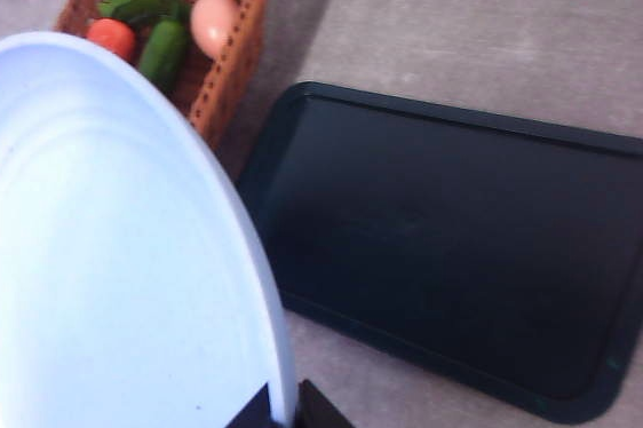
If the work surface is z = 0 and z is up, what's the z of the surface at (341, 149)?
0 mm.

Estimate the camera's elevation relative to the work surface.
311 mm.

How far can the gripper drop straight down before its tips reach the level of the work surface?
193 mm.

